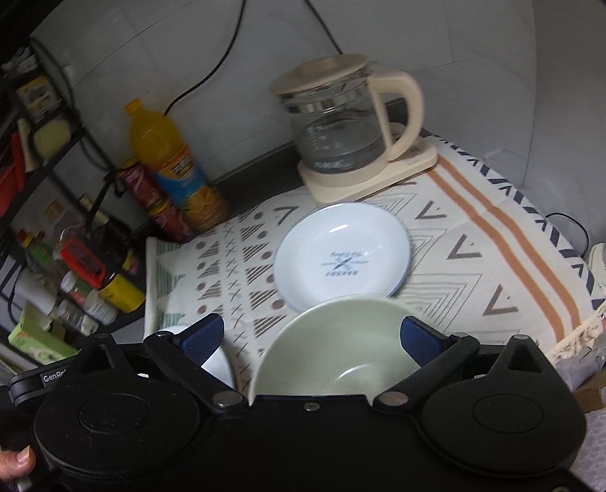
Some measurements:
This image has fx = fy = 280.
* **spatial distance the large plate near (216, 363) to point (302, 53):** 0.513 m
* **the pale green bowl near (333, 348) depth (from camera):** 0.236 m
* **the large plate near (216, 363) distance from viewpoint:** 0.319 m
